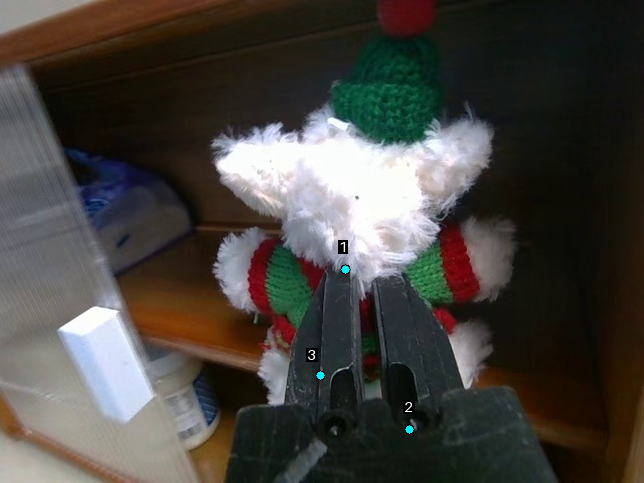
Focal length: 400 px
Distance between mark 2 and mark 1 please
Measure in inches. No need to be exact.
2 inches

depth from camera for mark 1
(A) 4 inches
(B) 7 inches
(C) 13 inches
A

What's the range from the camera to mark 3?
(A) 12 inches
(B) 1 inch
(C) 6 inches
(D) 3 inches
D

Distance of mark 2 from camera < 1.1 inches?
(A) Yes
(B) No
B

